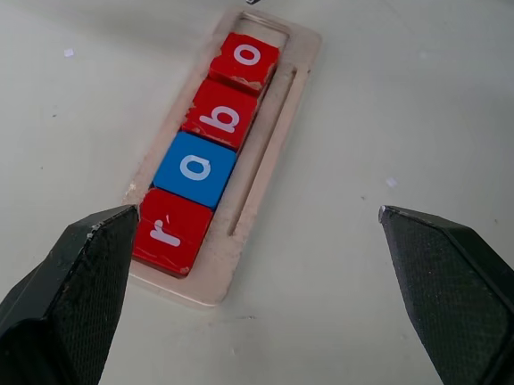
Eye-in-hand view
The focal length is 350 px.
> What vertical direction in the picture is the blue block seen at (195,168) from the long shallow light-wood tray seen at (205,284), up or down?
up
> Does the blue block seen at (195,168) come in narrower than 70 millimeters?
yes
